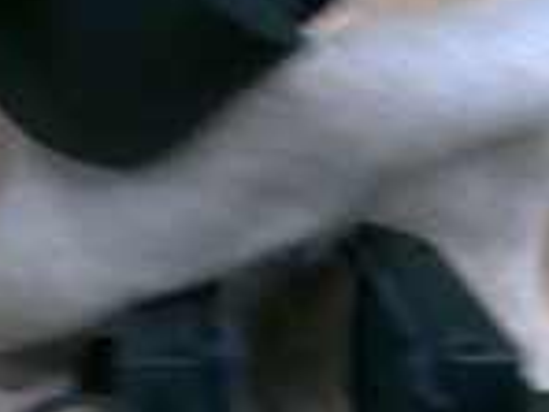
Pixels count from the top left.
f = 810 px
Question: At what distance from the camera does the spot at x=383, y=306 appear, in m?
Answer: 0.077 metres

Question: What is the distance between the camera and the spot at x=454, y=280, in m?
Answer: 0.079 metres

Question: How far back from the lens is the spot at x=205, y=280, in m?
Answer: 0.080 metres

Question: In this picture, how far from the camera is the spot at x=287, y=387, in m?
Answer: 0.092 metres

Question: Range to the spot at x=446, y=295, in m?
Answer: 0.076 metres

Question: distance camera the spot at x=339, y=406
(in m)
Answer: 0.092 metres

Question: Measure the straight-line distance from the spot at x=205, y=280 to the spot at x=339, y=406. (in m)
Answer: 0.024 metres

